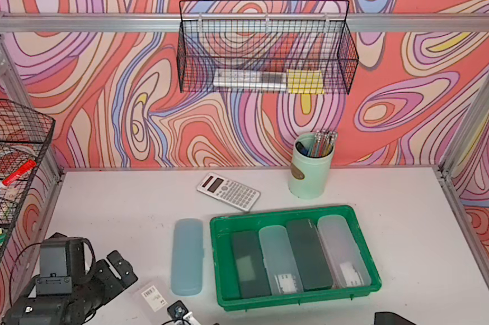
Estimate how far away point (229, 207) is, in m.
1.131
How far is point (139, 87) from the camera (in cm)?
106.3
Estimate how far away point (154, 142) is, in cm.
119.1
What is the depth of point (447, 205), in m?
1.150
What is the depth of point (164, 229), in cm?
109.3
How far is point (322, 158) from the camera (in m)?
1.059
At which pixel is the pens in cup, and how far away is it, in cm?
(323, 141), 106.2 cm
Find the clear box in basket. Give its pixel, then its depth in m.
(267, 79), 0.837 m
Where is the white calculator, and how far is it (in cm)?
(240, 196), 115.0 cm
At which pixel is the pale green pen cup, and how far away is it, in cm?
(309, 177), 109.9 cm
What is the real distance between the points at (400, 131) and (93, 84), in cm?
85.2
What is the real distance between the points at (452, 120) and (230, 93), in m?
0.630
